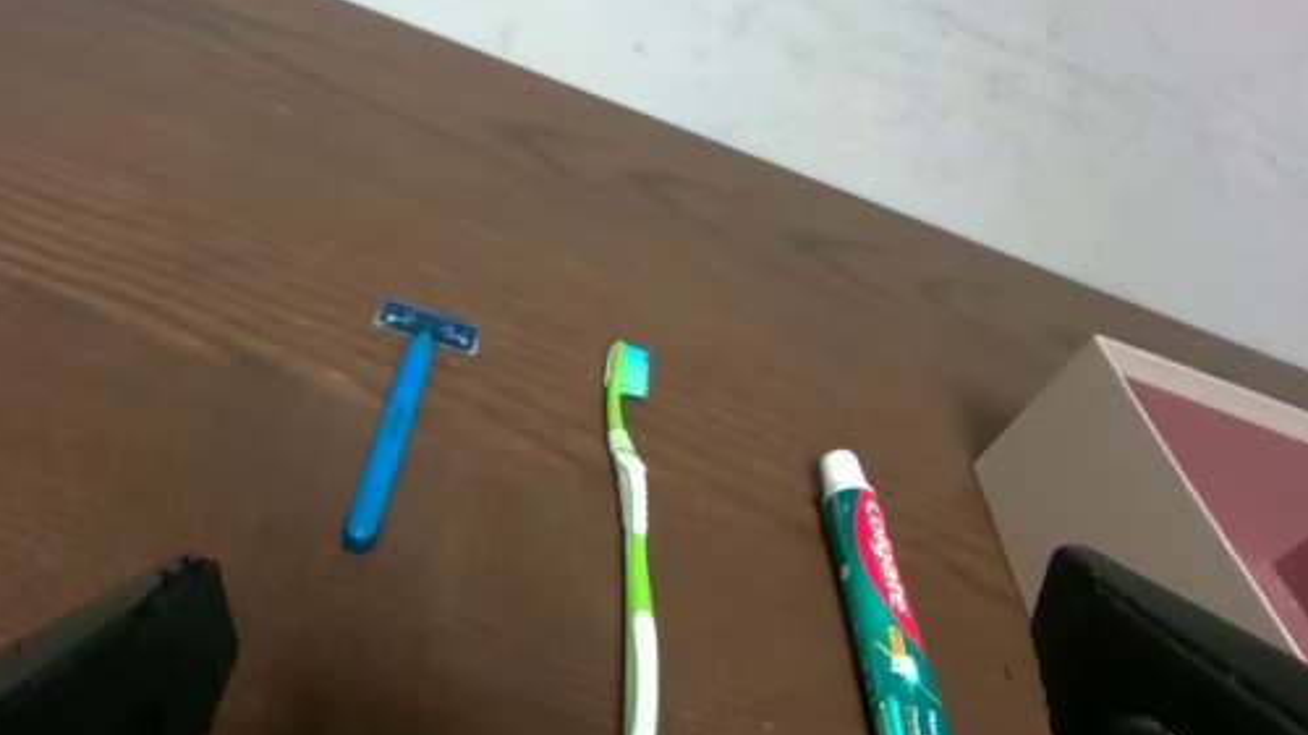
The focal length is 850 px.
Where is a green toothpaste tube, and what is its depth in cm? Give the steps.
Position in the image: (901, 686)
Endpoints: (848, 617), (909, 603)
Size in pixels = sqrt((909 - 848)^2 + (617 - 603)^2) = 63 px
Physical size ≈ 2.3 cm
Distance = focal length * physical size / size in pixels = 850 * 2.3 / 63 = 31.0 cm
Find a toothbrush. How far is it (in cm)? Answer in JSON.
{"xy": [626, 357], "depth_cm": 37.8}
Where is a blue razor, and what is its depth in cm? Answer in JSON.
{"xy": [430, 328], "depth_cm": 35.7}
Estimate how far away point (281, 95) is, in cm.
46.1
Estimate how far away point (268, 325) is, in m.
0.33
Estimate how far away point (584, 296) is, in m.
0.42
